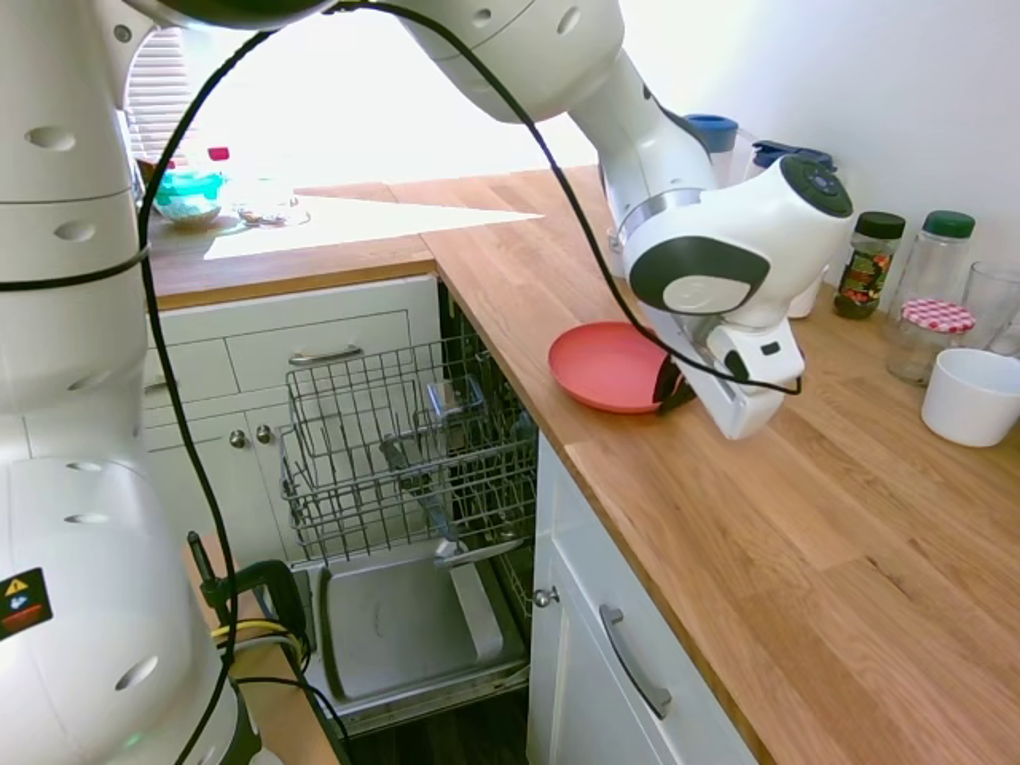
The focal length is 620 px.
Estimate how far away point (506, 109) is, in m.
0.356
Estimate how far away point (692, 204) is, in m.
0.481
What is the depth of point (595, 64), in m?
0.339
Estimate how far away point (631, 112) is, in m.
0.494
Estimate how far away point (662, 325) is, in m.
0.685
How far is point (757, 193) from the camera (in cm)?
47.1
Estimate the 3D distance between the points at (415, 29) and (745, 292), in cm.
31.6
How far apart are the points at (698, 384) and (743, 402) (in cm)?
7.2
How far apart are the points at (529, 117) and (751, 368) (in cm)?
32.1
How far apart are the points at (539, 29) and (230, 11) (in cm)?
15.5
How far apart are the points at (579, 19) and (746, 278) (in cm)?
24.7
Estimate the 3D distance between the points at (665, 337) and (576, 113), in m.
0.282
